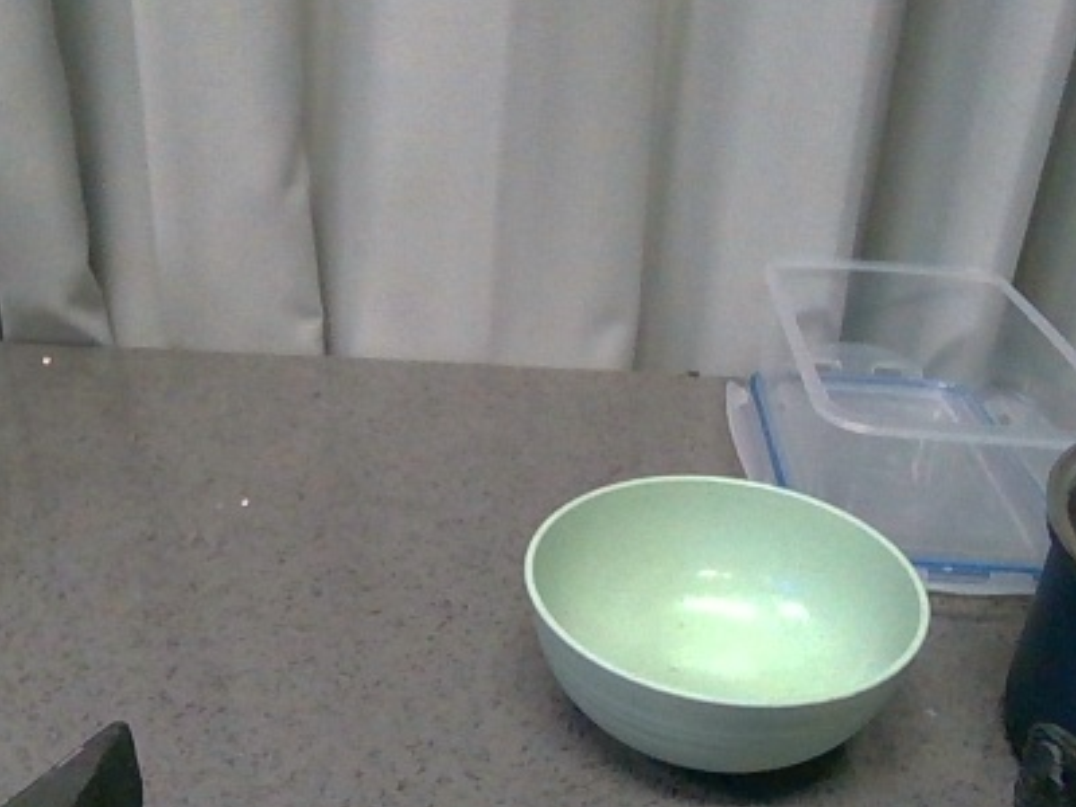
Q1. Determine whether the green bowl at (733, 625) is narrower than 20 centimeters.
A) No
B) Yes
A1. B) Yes

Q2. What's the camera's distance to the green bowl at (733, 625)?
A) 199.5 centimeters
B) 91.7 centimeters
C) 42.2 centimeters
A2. C) 42.2 centimeters

